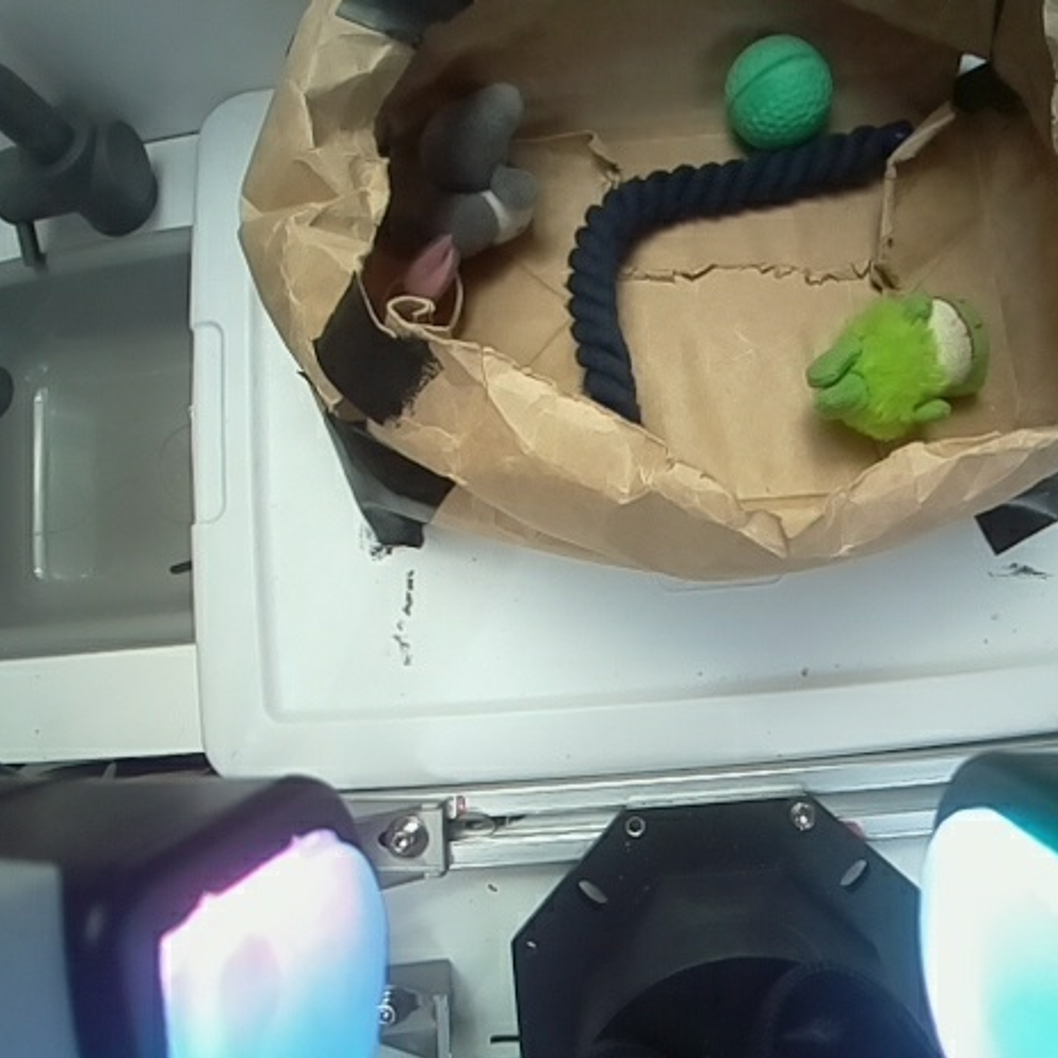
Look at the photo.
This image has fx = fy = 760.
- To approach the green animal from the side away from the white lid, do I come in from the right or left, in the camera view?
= right
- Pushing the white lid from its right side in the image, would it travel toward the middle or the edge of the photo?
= the middle
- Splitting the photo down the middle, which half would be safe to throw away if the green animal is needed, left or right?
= left
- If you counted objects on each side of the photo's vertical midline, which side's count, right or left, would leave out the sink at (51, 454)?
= right
